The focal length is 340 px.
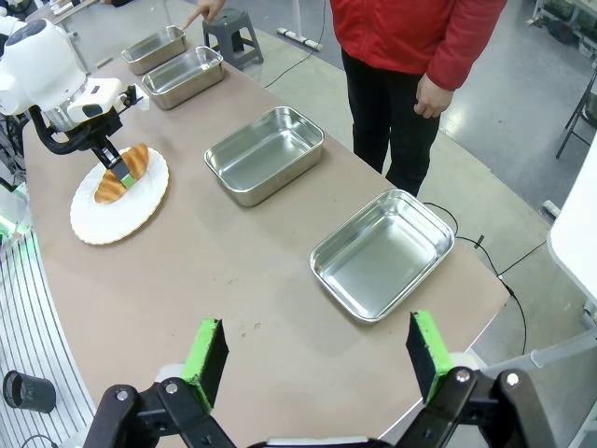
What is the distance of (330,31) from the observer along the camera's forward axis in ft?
8.125

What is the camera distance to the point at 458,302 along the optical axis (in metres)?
0.437

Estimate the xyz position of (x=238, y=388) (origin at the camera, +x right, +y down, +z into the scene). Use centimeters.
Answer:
(-8.0, 20.7, 40.6)

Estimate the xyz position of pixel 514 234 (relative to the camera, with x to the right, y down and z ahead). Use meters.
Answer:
(1.066, 0.018, 1.432)

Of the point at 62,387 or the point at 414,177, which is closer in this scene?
the point at 62,387

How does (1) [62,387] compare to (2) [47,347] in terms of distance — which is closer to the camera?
(1) [62,387]

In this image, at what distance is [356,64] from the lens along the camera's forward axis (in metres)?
0.921

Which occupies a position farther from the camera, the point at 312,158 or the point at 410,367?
the point at 312,158

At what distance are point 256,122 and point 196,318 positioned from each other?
1.136ft

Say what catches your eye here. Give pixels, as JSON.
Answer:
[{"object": "end pan", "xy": [154, 48]}]

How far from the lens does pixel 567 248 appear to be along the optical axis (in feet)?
1.522

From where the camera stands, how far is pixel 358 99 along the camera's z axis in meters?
1.079

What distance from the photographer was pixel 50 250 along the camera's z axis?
0.541 m

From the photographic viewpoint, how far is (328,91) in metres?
2.070

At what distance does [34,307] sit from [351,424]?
2.501ft

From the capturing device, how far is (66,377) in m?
0.548

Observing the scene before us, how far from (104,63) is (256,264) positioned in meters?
3.210

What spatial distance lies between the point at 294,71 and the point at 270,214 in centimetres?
201.0
